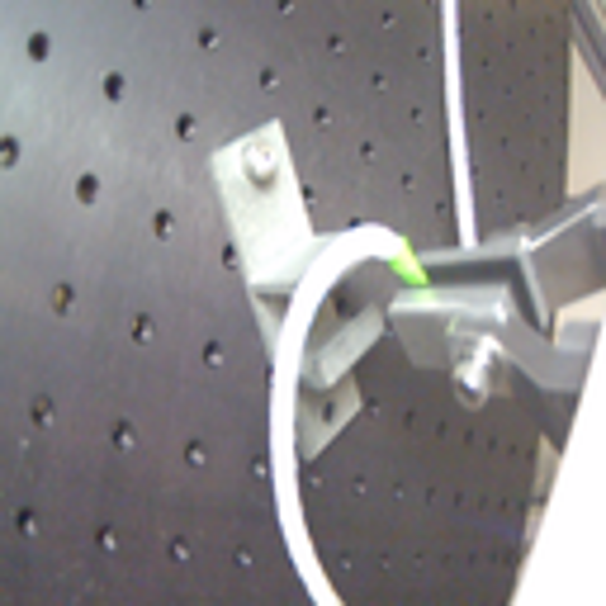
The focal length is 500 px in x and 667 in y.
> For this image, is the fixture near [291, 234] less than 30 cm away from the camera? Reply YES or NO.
YES
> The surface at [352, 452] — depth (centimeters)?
19.3 cm.
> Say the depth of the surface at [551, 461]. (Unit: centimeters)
It's about 65.2 cm away.
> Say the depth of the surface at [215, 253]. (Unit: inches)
6.1 in, roughly.
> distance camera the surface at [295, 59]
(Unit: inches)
6.8 in from the camera.
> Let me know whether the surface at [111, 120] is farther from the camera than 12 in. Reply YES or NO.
NO
